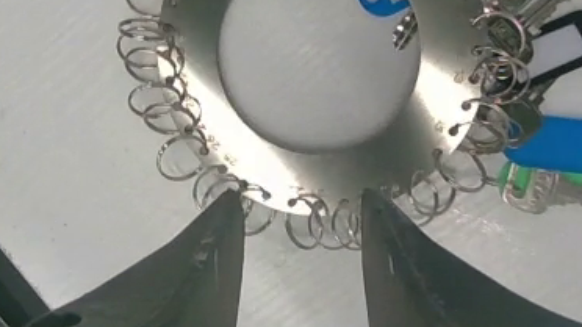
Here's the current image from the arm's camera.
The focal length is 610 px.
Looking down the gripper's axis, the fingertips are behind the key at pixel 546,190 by 63 millimetres.
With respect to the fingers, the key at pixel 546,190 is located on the right.
